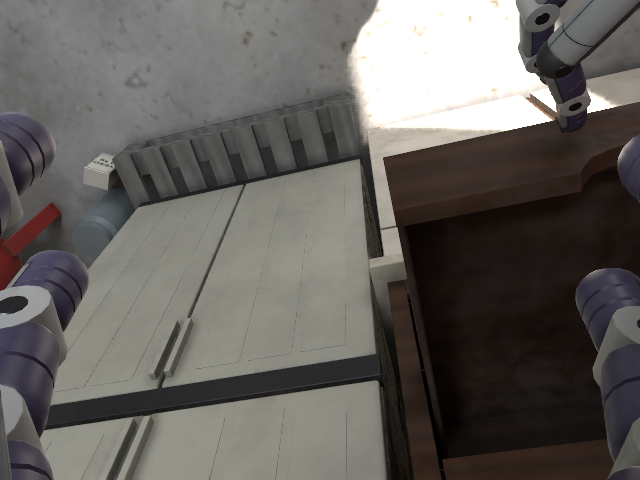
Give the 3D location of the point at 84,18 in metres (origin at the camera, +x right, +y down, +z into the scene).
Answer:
(-0.706, -0.664, 1.516)

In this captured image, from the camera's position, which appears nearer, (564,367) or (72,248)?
(564,367)

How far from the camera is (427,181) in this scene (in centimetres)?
47.4

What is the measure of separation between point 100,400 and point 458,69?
1.320 meters

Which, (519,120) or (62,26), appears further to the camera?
(62,26)

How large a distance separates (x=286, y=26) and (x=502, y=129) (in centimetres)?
69.7

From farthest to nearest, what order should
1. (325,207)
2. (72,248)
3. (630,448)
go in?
(72,248) → (325,207) → (630,448)

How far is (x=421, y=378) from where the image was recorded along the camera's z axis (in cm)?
67.4

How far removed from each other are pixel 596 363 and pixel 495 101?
1488 mm

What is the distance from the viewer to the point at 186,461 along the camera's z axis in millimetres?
682

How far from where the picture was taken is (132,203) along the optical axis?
1.659 m

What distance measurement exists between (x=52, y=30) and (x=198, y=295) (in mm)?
1048

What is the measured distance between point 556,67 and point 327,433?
50.6 cm

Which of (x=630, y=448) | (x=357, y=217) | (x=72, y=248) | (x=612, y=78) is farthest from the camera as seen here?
(x=72, y=248)

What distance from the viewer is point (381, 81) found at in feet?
5.161

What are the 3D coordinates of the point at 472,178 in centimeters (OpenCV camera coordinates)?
(13.7, -5.5, 45.6)

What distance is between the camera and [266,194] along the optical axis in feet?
4.725

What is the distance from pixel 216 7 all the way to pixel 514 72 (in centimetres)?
91.6

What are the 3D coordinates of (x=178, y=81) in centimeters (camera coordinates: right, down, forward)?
(-44.7, -50.0, 159.7)

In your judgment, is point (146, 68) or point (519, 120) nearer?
point (519, 120)

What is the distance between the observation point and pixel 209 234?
4.273 feet

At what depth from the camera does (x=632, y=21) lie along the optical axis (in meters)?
1.463

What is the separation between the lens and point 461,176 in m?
0.465
